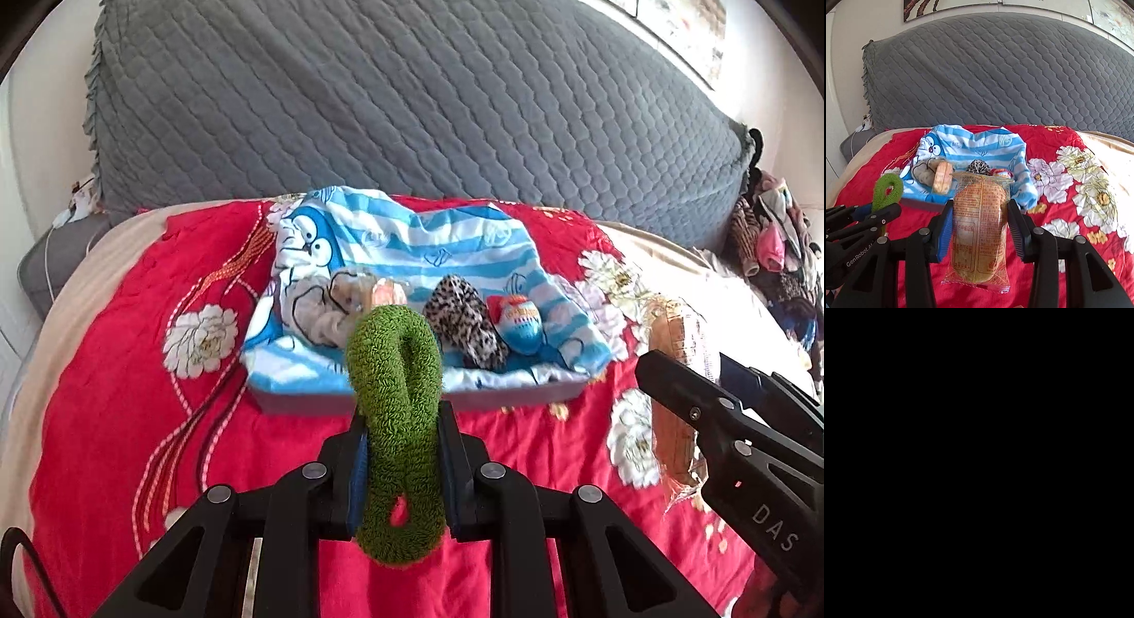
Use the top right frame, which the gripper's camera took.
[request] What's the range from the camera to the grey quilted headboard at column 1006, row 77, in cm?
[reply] 56.6 centimetres.
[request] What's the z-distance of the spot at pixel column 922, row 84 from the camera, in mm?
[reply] 609 millimetres.
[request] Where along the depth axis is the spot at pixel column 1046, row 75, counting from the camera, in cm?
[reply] 53.2 centimetres.
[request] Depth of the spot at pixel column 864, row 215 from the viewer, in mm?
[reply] 127 millimetres.
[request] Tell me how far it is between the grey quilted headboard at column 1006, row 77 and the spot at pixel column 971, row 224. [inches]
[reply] 24.4 inches.
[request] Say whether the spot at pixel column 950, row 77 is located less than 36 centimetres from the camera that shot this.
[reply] No.
